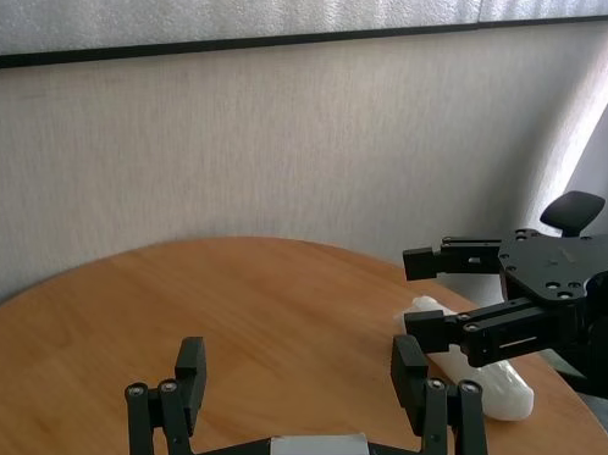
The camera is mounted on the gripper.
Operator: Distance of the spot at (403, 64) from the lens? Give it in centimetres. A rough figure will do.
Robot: It's 75 centimetres away.
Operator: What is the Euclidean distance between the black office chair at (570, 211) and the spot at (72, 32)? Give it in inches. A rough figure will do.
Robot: approx 43 inches
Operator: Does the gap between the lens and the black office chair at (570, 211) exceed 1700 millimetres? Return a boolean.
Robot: False
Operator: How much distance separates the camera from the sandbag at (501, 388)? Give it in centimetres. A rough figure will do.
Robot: 41 centimetres, roughly.
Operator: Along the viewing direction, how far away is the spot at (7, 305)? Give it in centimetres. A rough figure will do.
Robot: The camera is 48 centimetres from the spot at (7, 305).
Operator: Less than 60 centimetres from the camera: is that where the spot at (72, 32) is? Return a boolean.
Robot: True
